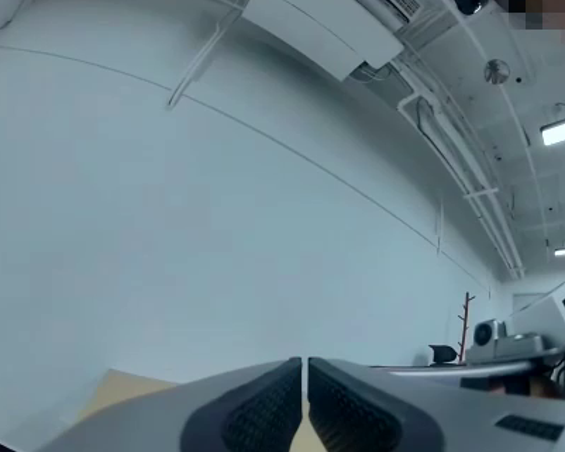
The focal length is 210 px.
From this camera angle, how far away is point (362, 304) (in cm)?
126.5

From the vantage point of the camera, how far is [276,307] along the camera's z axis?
3.348ft

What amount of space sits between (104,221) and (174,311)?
1.592 feet

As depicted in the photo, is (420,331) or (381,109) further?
(381,109)

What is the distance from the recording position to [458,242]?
2.13 metres

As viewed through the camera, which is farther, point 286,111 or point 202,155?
point 286,111

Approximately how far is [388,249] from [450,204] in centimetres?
152.0

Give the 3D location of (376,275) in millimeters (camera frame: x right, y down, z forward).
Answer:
(662, 339, 1373)

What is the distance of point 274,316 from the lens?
3.296 ft

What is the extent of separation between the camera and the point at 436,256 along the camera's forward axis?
1804mm

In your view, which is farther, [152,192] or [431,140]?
[431,140]

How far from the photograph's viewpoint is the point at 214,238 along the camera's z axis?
97.1cm

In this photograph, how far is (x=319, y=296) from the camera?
1.14 m

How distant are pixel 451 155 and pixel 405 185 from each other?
490 mm

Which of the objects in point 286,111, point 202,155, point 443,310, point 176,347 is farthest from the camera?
point 443,310

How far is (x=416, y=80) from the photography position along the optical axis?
1.19 m

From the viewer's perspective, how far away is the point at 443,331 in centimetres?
167.8

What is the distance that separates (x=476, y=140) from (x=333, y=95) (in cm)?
152.6

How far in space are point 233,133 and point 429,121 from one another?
4.777ft

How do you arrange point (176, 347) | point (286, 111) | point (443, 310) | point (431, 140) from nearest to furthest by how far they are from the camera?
1. point (176, 347)
2. point (286, 111)
3. point (431, 140)
4. point (443, 310)

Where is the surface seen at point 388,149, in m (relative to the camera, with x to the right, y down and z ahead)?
(0.932, -0.706, 1.752)

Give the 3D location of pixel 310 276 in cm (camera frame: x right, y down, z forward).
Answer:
(15.5, 28.0, 114.2)

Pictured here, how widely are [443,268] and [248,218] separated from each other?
6.748 feet
